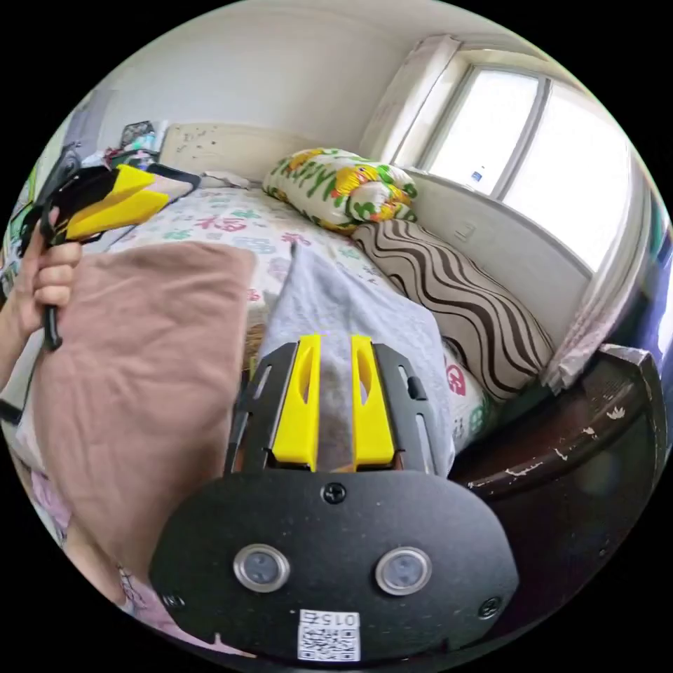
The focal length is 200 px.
**Check whether the distance from the camera to pixel <478, 188> exceeds 200 cm. Answer yes or no.**
No.

**Quick one: pixel <256, 441> or pixel <510, 314>, which is farther out from the camera? Tell me briefly.**
Pixel <510, 314> is more distant.

**Check if pixel <369, 270> is closer to camera than pixel <425, 191>. Answer yes or no.**
Yes.

